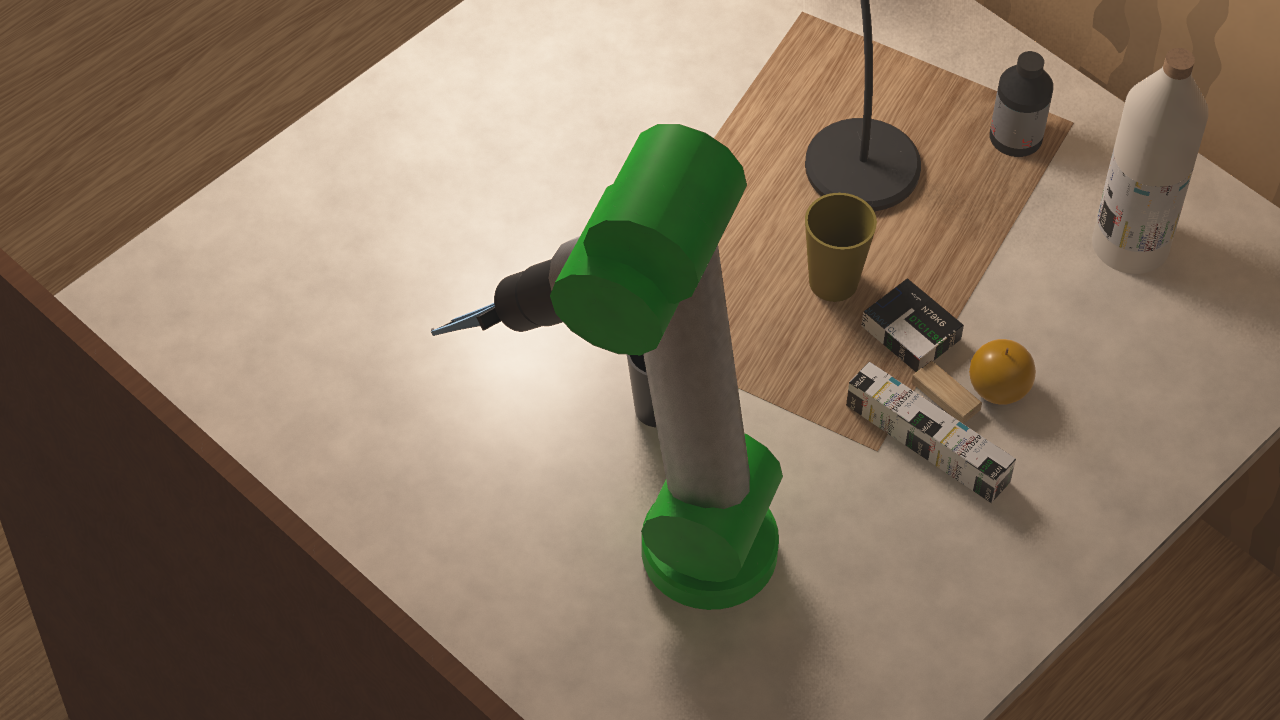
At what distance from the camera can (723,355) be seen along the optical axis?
8.097ft

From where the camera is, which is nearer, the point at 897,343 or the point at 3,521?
the point at 897,343

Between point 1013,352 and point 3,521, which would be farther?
point 3,521

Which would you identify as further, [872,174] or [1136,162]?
[872,174]

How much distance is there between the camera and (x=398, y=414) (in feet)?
9.397

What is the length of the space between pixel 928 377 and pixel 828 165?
30.8 cm

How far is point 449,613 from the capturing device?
8.937ft

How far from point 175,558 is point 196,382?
0.259m

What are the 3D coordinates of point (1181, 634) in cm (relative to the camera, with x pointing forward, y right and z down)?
(366.4, 74.4, 37.7)

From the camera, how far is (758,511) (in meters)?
2.664

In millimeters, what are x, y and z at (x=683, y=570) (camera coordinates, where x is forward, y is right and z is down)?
(2700, 44, 213)

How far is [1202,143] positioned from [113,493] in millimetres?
1403

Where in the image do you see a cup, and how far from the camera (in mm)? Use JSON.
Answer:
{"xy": [838, 244], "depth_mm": 2961}

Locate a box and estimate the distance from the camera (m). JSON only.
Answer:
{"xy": [912, 325], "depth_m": 2.905}

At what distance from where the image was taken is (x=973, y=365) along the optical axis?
285.5 cm

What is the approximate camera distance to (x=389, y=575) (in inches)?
108.22

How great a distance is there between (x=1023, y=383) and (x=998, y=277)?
0.602 ft

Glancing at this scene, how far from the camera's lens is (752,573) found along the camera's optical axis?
2715mm

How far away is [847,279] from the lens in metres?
2.919
